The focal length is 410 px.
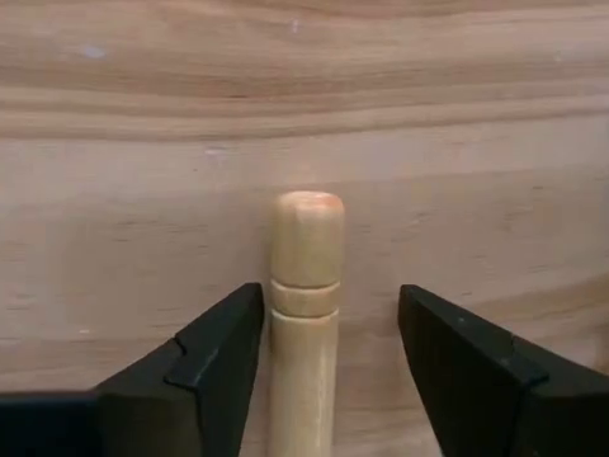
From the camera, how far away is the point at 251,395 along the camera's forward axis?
102mm

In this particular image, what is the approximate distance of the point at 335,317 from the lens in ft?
0.305

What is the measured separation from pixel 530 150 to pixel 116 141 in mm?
99

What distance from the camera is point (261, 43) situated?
0.290 ft

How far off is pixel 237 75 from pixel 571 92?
82 millimetres

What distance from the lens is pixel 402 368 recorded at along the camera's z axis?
10.9cm

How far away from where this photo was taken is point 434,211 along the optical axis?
0.101m

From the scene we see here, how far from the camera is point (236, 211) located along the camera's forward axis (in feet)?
0.303

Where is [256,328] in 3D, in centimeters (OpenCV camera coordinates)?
(-1.1, 2.4, 9.8)

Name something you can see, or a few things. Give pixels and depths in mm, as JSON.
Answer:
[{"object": "pale wooden trowel handle", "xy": [306, 316], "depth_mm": 89}]

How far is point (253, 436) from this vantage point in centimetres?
10.8

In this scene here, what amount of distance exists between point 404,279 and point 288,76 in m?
0.055

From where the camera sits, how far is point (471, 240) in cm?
10.5

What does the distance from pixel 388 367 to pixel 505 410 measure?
0.152 ft

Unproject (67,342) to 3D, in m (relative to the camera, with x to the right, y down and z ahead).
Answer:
(-0.057, 0.028, 0.098)
